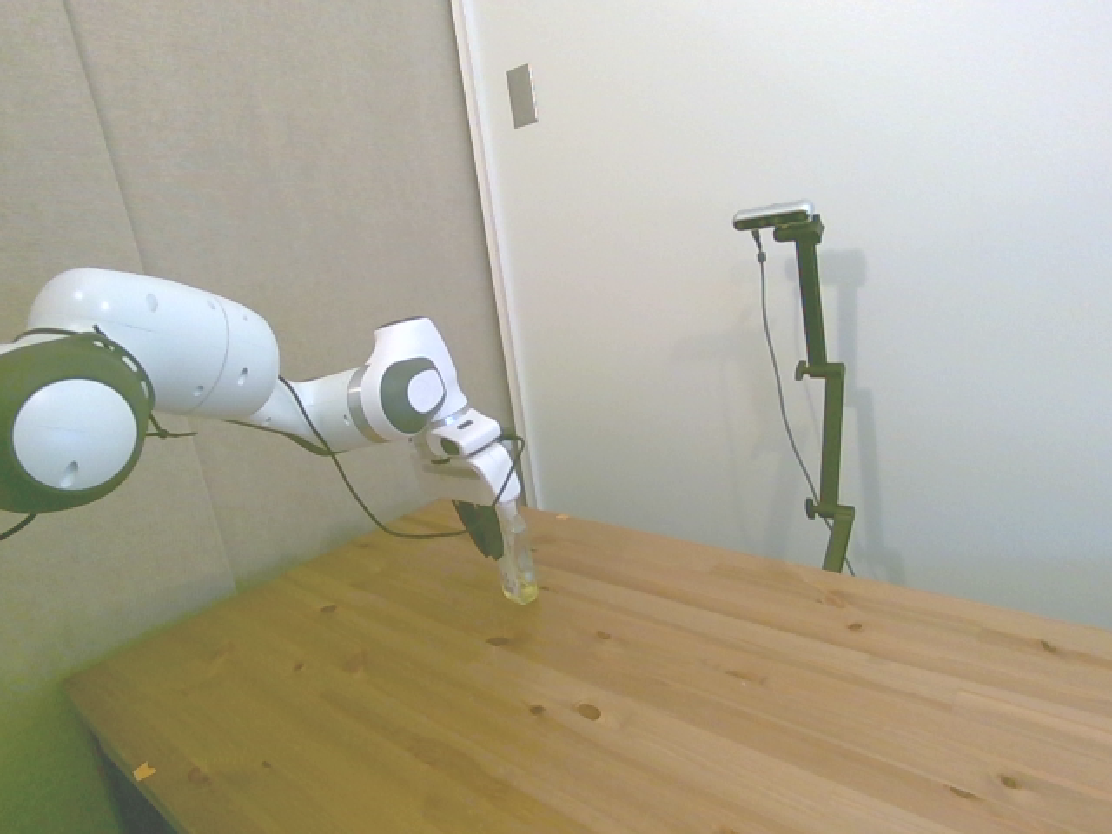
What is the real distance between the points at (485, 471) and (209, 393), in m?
0.350
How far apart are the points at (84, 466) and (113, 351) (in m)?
0.089
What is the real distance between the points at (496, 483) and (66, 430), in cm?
49.5
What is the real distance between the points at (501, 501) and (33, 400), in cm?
52.5
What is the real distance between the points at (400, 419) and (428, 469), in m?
0.208
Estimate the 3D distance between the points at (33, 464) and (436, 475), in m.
0.568
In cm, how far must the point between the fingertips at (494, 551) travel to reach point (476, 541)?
2.9
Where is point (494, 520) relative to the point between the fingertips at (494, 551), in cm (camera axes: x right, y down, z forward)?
0.3, -5.0, -3.9
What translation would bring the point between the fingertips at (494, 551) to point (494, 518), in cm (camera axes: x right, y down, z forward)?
0.4, -5.2, -3.9
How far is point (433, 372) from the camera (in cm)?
81.6
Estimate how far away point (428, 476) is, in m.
0.970
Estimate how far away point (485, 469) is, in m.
0.840
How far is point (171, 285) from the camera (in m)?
0.545
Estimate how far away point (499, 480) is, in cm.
85.0
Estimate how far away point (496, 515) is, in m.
0.928
